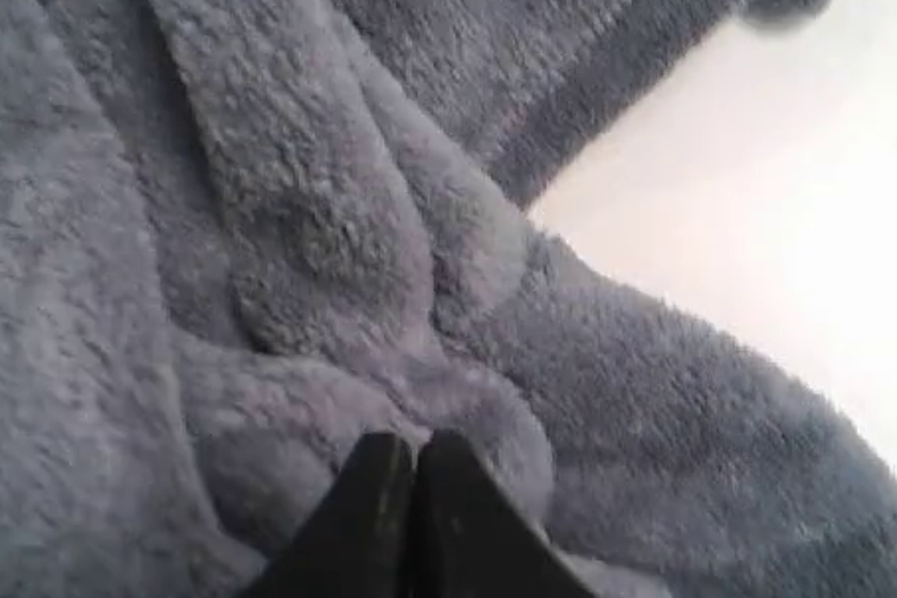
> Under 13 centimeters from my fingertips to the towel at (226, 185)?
Yes
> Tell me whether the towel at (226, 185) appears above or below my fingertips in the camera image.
Above
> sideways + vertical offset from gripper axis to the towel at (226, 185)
3.2 centimeters to the left and 2.8 centimeters up
